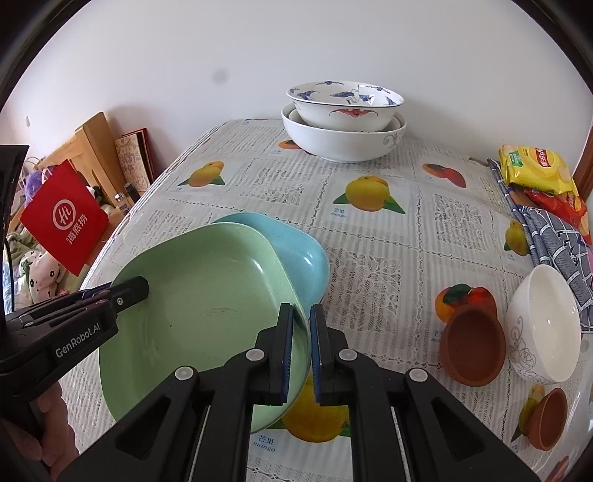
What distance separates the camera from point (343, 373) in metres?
0.072

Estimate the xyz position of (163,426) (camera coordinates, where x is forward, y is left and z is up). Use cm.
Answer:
(4.0, 3.8, -4.7)

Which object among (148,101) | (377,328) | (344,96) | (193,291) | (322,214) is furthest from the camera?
(148,101)

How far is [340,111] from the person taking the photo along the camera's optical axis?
0.802 feet

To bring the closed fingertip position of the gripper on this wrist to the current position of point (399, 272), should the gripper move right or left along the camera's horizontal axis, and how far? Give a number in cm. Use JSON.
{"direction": "right", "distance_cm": 9.6}

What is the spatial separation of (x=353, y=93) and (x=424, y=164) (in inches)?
7.29

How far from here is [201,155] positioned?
14.53 inches

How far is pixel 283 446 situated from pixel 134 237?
0.308m

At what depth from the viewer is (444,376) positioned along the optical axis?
14.7 cm

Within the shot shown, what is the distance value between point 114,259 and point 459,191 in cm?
51.7

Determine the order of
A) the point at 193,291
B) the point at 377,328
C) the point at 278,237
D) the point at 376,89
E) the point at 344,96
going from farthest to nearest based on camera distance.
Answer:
the point at 344,96 → the point at 376,89 → the point at 278,237 → the point at 377,328 → the point at 193,291

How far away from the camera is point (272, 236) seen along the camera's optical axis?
0.220 metres

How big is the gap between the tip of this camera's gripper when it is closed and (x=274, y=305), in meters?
0.028

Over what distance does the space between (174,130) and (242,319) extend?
63.0cm

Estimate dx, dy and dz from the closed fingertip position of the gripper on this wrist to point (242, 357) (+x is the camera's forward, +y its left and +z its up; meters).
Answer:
(-0.054, 0.023, -0.001)

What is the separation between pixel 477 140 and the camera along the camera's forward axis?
338 millimetres

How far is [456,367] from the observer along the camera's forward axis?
13.4 centimetres

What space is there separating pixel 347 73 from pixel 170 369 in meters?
0.511

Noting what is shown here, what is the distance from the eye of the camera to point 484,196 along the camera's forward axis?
28.2 centimetres

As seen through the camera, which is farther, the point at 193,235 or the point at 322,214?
the point at 322,214

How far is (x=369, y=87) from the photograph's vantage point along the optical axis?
0.321 metres

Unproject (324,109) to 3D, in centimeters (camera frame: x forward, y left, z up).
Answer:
(25.1, -3.0, 18.3)

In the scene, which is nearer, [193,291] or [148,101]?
[193,291]

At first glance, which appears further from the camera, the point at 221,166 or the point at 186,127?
the point at 186,127

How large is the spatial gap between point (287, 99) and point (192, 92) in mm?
256

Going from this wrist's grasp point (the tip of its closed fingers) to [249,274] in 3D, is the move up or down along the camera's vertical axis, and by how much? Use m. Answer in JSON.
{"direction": "up", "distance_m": 0.021}

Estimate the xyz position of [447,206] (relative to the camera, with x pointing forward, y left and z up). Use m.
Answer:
(0.261, -0.200, 0.063)
